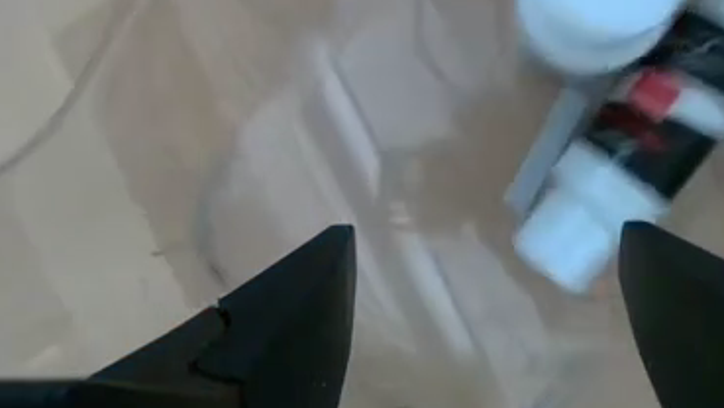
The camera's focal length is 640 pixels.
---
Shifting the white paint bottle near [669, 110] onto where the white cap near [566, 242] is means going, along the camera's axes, 27 millimetres to the left, 36 millimetres down and 5 millimetres forward.
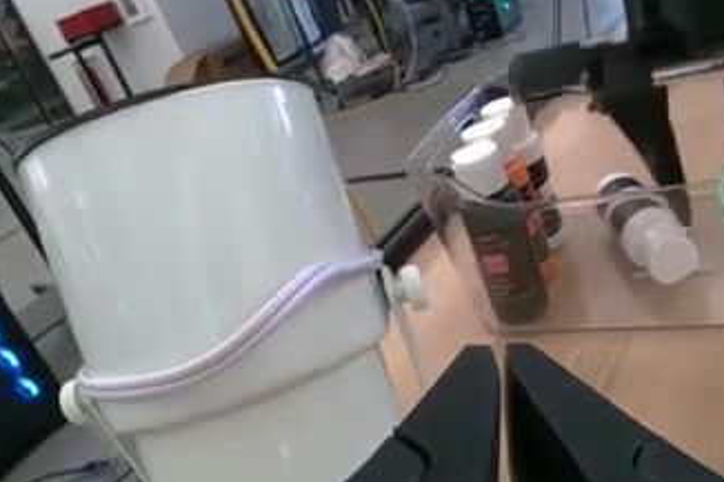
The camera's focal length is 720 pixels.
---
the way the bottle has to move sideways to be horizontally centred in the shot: left.
